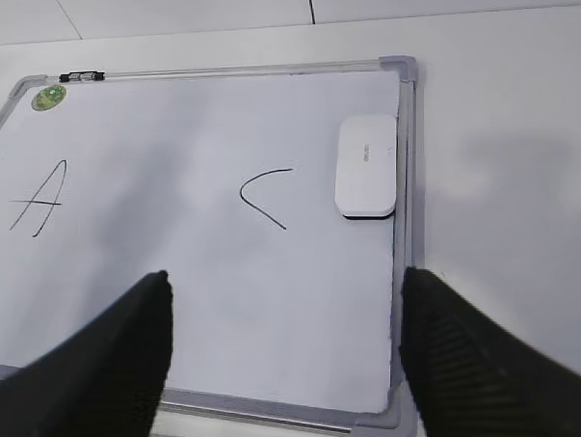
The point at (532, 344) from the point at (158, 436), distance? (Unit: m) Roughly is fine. About 0.33 metres apart.
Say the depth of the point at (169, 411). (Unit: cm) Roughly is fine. 42 centimetres or so.
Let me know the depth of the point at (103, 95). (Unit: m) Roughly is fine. 0.68 metres or so.
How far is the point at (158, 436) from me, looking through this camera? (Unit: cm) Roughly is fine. I'd say 42 centimetres.
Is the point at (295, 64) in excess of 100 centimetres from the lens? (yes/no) no
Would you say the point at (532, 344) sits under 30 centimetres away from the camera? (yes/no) no
